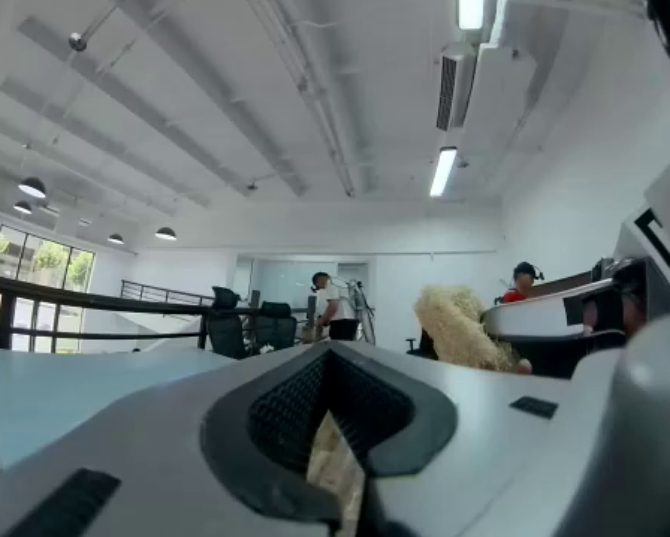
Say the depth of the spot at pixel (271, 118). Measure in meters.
2.806 m
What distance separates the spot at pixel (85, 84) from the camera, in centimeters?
122.3 cm
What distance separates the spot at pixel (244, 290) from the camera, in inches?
249.2 in
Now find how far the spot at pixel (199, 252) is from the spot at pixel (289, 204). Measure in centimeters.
295.9 cm
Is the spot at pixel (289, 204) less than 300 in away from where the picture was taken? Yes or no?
yes
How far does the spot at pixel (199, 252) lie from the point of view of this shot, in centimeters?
555.4 cm
